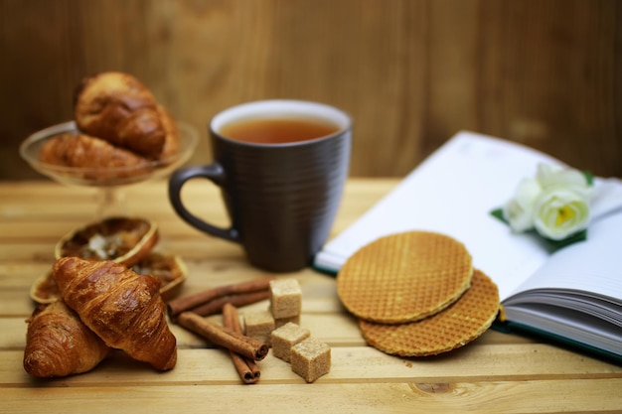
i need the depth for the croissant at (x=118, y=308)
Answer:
Close to 51.9 centimeters.
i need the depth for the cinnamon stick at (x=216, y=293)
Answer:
Close to 60.0 centimeters.
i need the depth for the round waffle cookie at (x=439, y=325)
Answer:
Close to 55.8 centimeters.
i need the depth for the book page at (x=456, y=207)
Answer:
Close to 66.7 centimeters.
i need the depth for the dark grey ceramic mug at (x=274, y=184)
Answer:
Close to 60.3 centimeters.
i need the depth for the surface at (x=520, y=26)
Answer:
Close to 82.5 centimeters.
